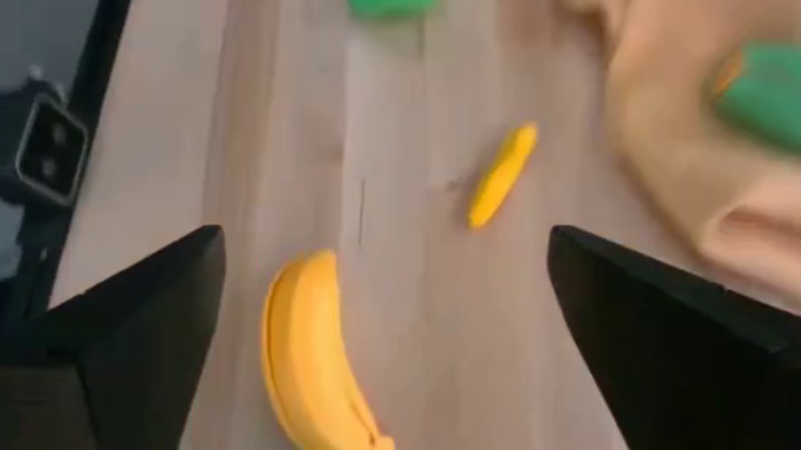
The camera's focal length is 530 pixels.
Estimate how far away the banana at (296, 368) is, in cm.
21.8
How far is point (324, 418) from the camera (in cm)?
20.9
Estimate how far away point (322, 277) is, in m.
0.239
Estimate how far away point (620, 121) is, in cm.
28.6
